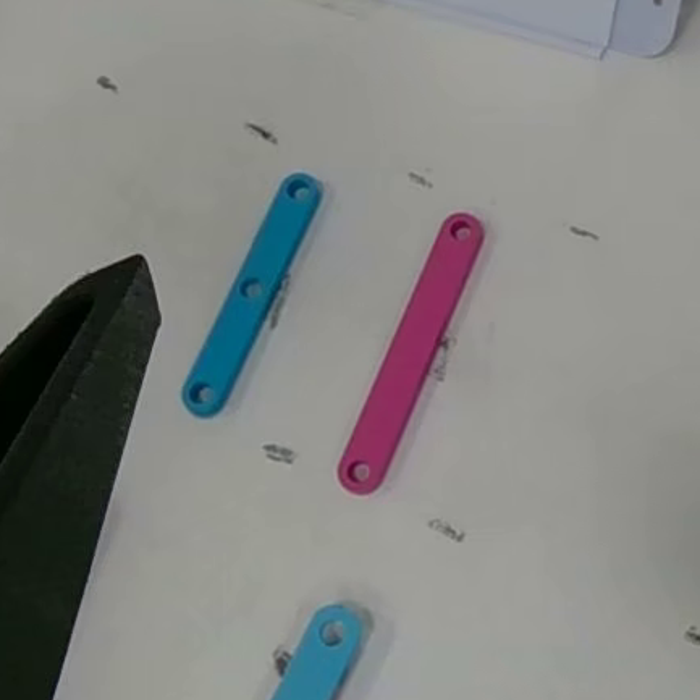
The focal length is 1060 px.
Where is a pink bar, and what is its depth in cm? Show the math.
Pixel: (440, 288)
Opposite edges: (353, 492), (469, 213)
Size in pixels = sqrt((469 - 353)^2 + (492 - 213)^2) = 302 px
Real size: about 13.0 cm
Distance = focal length * real size / size in pixels = 1060 * 13.0 / 302 = 45.6 cm
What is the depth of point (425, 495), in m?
0.418
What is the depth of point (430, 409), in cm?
43.2
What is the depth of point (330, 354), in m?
0.448
